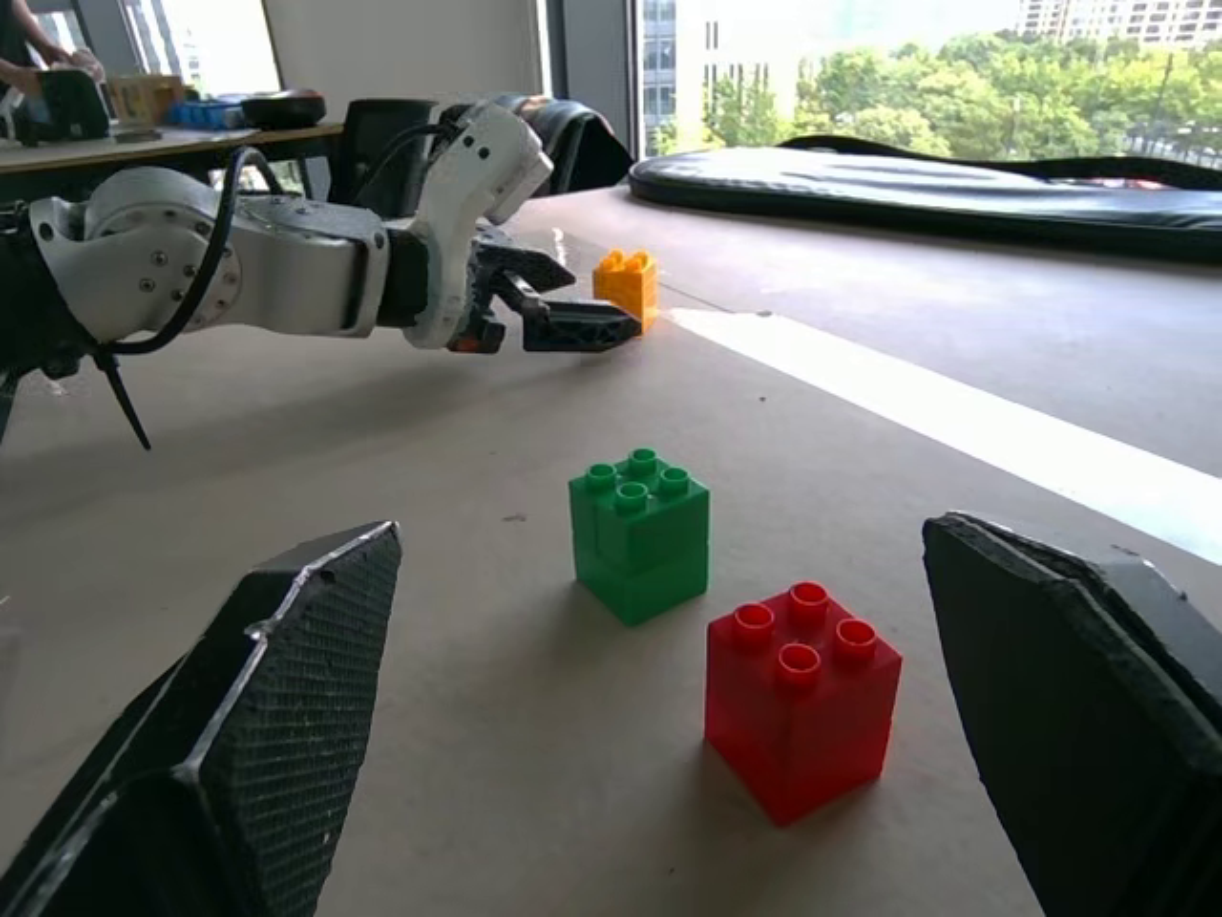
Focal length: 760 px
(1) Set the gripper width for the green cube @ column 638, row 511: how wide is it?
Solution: Around 0.043 meters
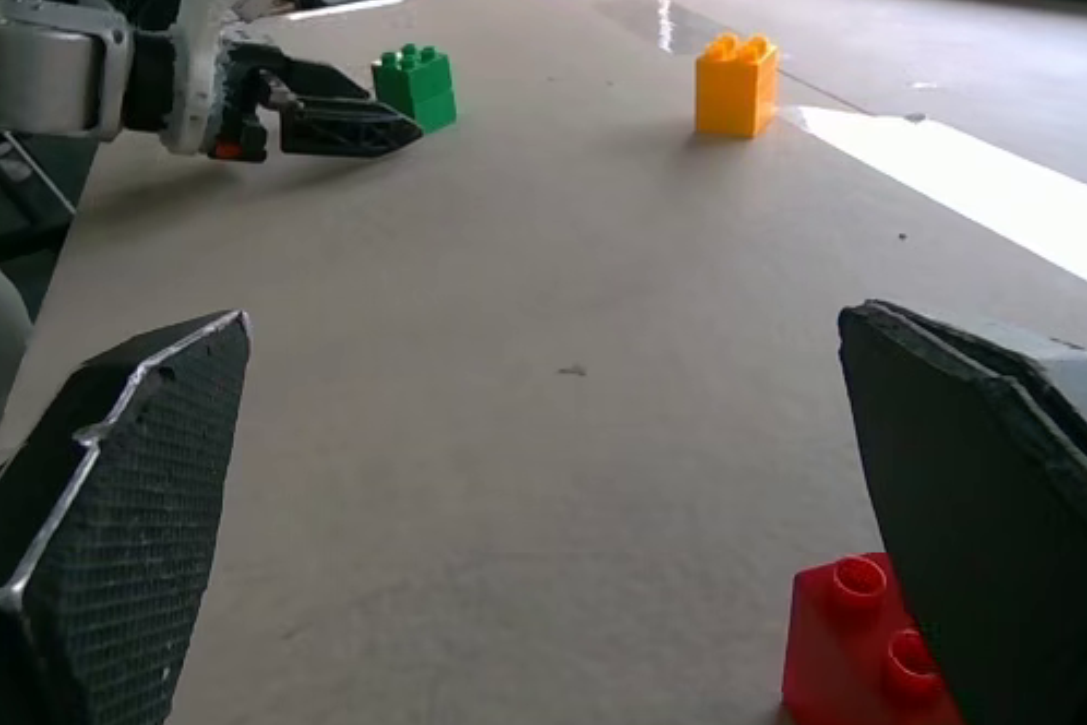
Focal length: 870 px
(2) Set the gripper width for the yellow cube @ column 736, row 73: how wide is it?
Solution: Around 0.039 meters
